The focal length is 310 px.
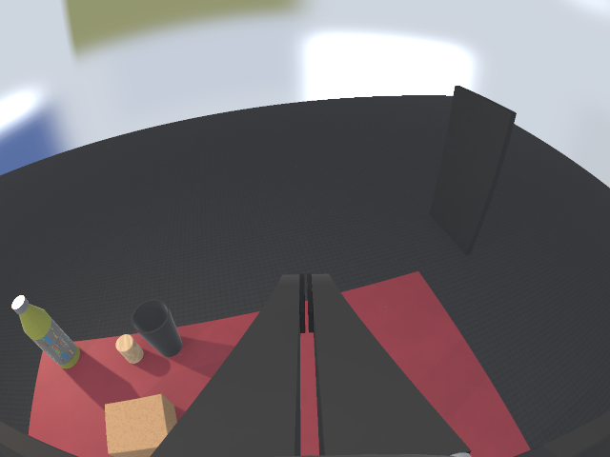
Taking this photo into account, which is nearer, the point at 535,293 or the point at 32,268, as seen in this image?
the point at 535,293

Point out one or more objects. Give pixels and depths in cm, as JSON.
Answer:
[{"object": "box", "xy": [138, 426], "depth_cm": 32.5}, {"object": "bottle", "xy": [46, 333], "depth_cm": 37.5}, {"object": "cup", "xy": [153, 319], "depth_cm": 46.9}, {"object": "cylinder", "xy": [129, 348], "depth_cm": 43.1}]

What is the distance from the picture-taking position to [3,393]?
40.44 inches

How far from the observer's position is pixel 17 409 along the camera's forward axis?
98.3cm

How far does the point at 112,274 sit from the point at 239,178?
1355mm

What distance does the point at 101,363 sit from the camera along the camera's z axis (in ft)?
1.46

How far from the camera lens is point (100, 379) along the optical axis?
0.42 metres

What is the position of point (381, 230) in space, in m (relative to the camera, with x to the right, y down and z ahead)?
(0.520, 0.016, 2.080)

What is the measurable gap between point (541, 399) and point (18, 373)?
9.356 feet

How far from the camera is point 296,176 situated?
267.2cm

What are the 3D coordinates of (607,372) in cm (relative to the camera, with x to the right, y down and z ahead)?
(172.3, 82.2, 104.3)

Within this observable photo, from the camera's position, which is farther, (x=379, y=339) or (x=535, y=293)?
(x=535, y=293)

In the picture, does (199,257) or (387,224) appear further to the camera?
(387,224)

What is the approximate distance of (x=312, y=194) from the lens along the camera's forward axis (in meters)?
2.44

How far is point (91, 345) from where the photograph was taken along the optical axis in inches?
18.58

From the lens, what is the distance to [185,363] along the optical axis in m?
0.46

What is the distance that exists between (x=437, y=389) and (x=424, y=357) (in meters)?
0.06

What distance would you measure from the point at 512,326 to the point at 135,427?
1.78 meters
